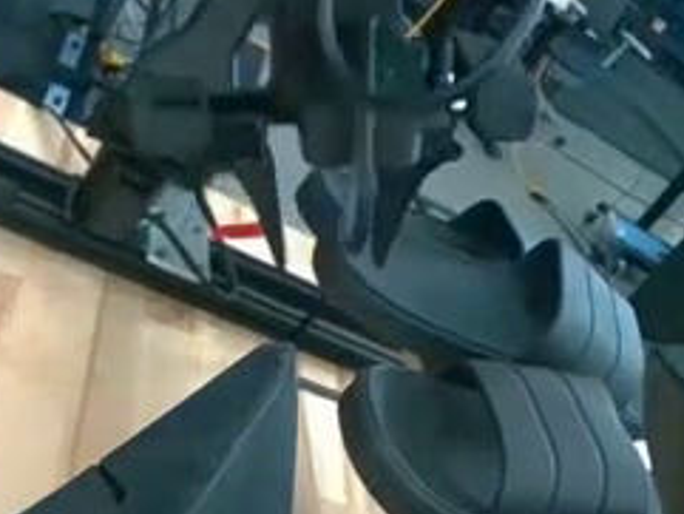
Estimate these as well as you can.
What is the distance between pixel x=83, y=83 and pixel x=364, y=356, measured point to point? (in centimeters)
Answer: 161.7 cm.
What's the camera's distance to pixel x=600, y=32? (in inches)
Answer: 198.6 in.
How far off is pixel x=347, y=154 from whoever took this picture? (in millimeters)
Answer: 402 mm.
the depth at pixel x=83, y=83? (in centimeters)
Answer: 218.6 cm.
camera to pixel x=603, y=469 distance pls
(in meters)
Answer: 0.402 m.
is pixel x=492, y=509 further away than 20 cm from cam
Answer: Yes.
